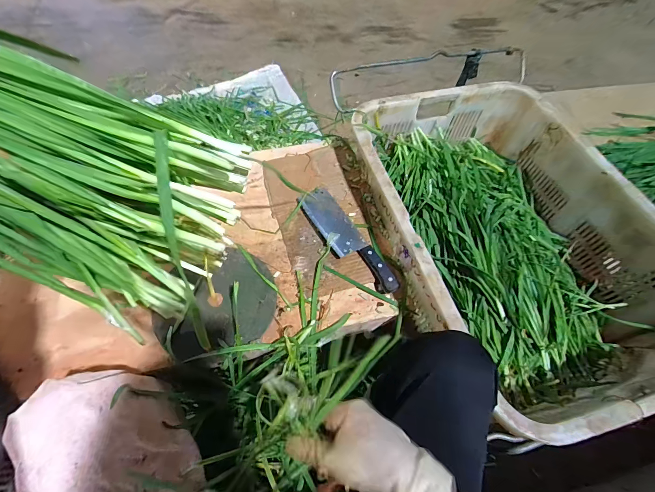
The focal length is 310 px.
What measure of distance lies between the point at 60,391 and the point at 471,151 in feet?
2.93

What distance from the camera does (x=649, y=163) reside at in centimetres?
68.5

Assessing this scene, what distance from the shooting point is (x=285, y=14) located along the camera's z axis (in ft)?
4.91

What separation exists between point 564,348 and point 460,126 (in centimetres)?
54.6

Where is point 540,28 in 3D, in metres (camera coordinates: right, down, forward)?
(0.978, -0.999, 1.462)

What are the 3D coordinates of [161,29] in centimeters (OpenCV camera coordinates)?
(-71.7, -93.1, 134.1)

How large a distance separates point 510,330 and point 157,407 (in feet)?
1.91

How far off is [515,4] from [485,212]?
156.0 cm

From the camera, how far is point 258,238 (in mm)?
613

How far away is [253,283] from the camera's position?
569 millimetres

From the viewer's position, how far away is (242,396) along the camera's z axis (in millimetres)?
511

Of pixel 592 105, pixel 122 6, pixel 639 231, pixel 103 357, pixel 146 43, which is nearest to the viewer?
pixel 103 357

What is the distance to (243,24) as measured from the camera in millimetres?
1432

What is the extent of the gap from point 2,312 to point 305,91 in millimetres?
1073

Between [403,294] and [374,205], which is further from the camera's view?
[374,205]

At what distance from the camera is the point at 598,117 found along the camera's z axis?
0.78m

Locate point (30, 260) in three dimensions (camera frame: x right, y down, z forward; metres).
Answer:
(-0.239, 0.012, 0.248)

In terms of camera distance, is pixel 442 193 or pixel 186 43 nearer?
pixel 442 193

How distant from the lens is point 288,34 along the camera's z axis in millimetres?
1418

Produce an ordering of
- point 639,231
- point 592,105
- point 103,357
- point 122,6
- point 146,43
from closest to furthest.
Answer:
1. point 103,357
2. point 639,231
3. point 592,105
4. point 146,43
5. point 122,6

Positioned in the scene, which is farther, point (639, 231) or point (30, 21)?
point (30, 21)

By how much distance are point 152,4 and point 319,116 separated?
109.1cm

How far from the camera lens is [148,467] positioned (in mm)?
357
